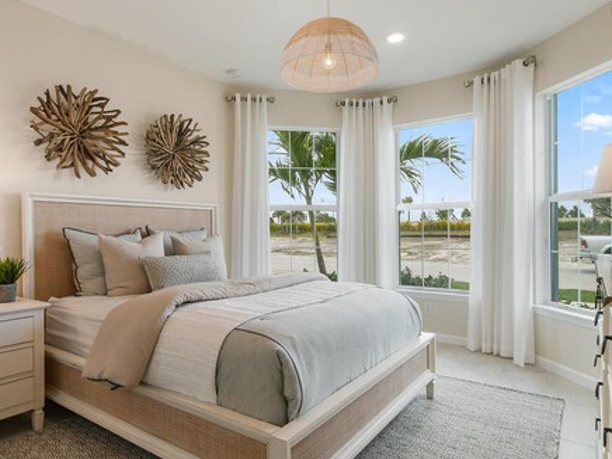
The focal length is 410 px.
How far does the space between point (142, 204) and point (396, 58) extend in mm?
2551

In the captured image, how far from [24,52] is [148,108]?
98cm

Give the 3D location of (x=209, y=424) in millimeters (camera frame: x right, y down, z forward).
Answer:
(-396, 804, 1690)

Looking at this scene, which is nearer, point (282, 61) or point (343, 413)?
point (343, 413)

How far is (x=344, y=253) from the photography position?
4444 millimetres

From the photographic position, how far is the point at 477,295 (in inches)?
153

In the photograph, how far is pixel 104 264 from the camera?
9.27 feet

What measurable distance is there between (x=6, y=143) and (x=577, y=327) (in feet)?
13.9

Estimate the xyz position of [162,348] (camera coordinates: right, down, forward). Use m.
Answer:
(-0.65, 0.54, 1.86)

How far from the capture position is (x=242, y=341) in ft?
5.40

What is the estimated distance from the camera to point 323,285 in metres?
2.77

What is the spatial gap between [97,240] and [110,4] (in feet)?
5.29

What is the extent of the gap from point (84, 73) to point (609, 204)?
400 centimetres

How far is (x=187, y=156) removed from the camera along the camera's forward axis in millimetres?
3849

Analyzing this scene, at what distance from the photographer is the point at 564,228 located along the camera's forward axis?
11.0 feet

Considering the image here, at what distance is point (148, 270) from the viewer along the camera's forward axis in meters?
2.73

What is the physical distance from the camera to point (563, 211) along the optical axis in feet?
11.1

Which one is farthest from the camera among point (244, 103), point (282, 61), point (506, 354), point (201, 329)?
point (244, 103)

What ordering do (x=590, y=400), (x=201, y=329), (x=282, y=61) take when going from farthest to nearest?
(x=590, y=400)
(x=282, y=61)
(x=201, y=329)

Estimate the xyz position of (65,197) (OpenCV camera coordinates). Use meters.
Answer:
(-1.73, -0.23, 2.96)

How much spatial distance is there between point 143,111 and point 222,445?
114 inches

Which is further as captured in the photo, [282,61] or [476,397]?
[476,397]

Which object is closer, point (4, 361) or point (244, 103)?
point (4, 361)
